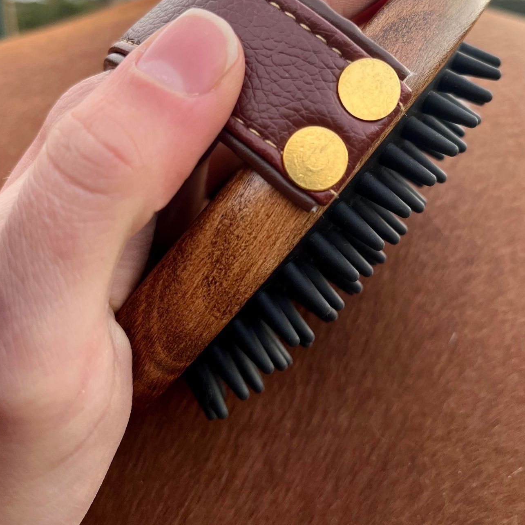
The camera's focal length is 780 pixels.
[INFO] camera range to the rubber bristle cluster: 18.2cm
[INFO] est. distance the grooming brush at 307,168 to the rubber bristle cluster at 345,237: 3.1cm
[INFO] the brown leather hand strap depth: 16.3cm
